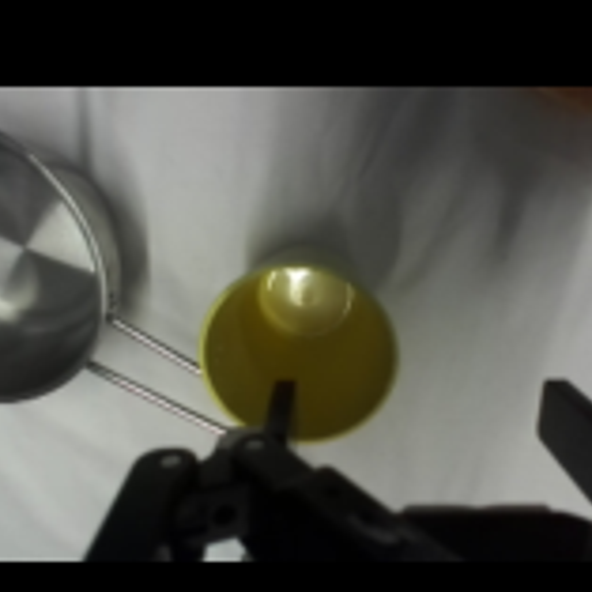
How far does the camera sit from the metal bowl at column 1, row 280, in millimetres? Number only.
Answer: 273
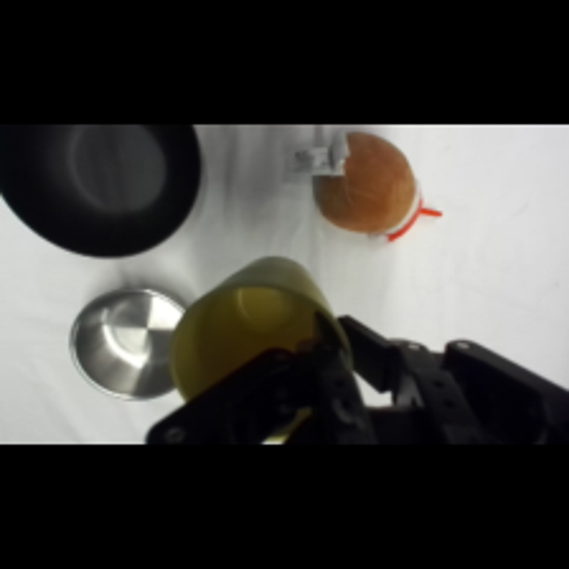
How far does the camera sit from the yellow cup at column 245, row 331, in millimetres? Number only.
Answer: 206
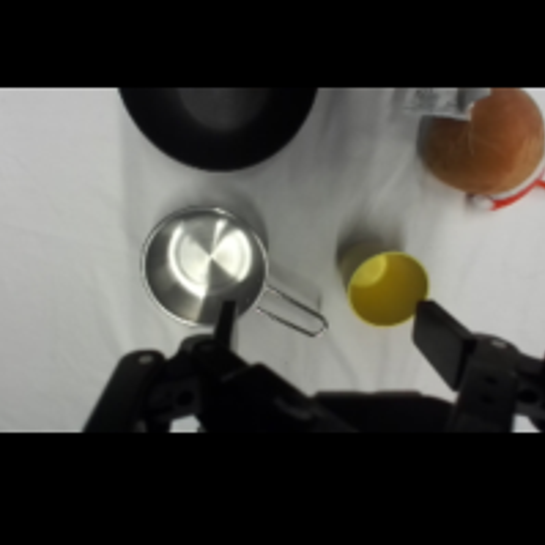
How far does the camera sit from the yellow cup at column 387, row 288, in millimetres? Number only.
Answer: 380
